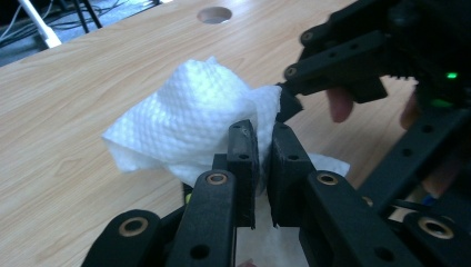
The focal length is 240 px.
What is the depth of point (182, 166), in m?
0.112
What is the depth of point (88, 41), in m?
0.308
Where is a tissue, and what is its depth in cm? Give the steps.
Pixel: (169, 134)
Opposite edges: (179, 178), (203, 61)
Apparent size = sqrt((203 - 179)**2 + (178 - 61)**2) = 119 px
True size ~ 5.4 cm
Distance = focal length * true size / apparent size = 240 * 5.4 / 119 = 10.9 cm
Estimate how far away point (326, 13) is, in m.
0.331
